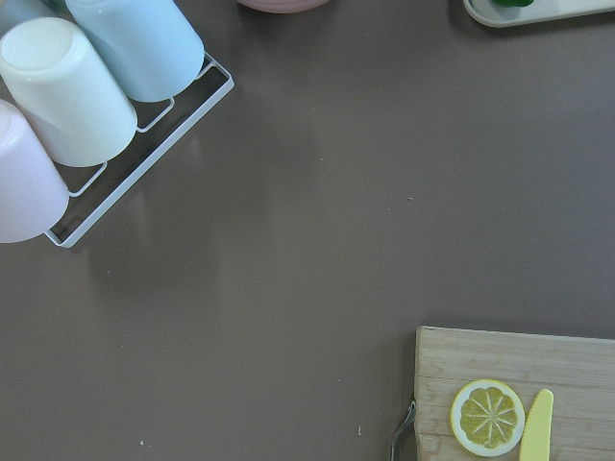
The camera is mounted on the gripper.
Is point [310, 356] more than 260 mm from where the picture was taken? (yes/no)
yes
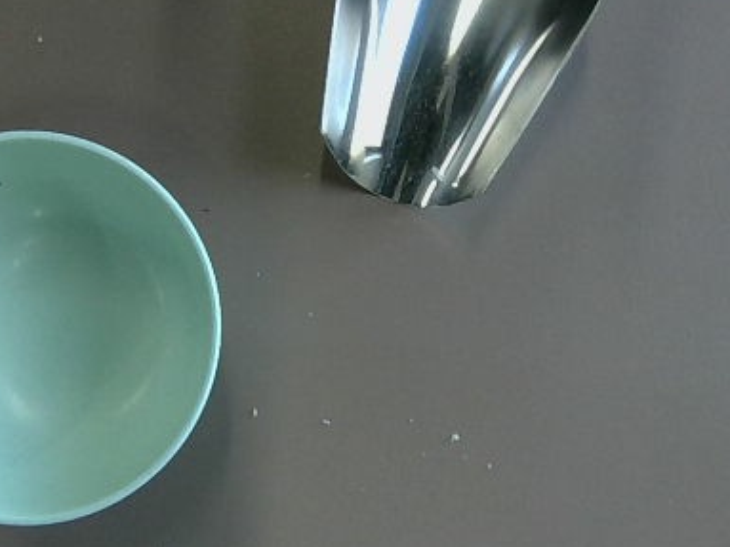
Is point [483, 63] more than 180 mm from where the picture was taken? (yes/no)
yes
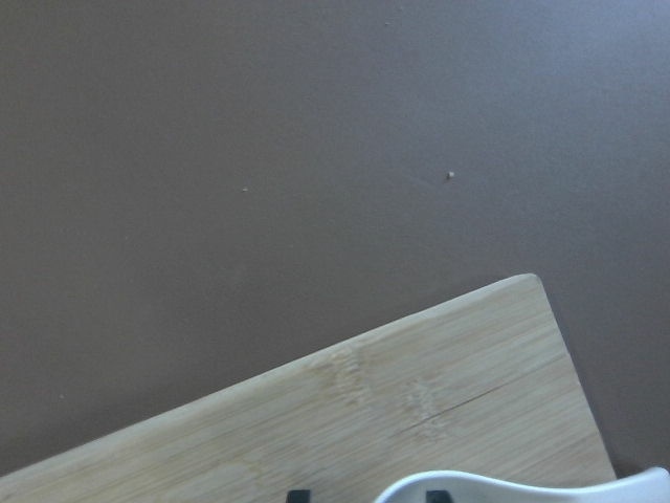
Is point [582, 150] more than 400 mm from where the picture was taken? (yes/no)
no
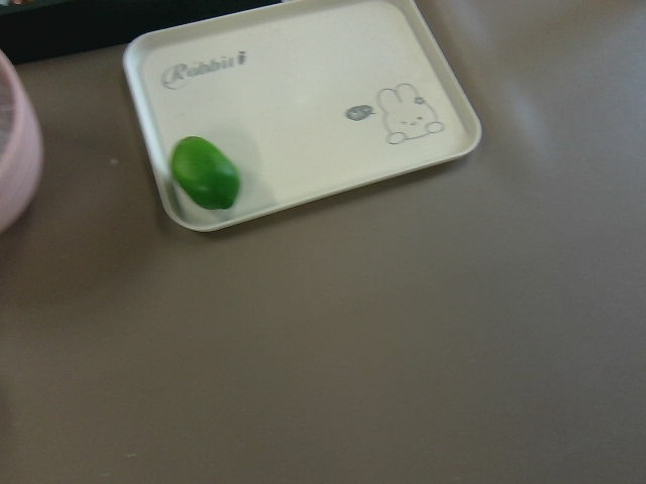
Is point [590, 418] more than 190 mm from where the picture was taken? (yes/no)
yes
